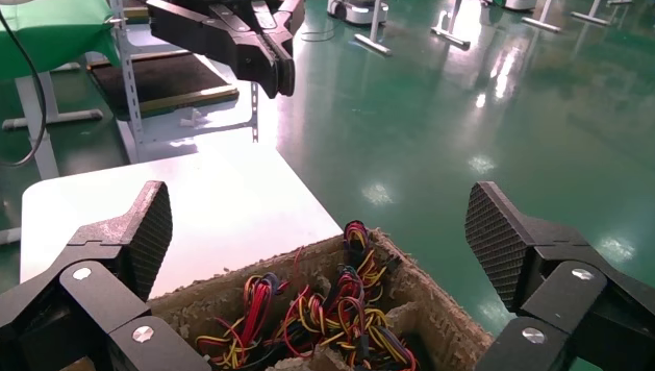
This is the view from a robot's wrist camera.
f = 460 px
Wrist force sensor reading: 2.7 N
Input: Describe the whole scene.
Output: A gripper's two black fingers frame a worn brown box full of colourful wires, beside a white tabletop. Another black gripper reaches in from the top, near a metal shelf. The floor behind is shiny and green, with table or stand legs in the background.
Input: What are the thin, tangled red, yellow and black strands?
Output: They are bundles of electrical wires or cables.
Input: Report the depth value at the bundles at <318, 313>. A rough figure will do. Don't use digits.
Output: forty-three centimetres
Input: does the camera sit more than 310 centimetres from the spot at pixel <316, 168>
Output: nope
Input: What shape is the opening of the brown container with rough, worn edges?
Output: Its opening looks roughly rectangular.
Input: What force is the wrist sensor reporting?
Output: 2.7 N
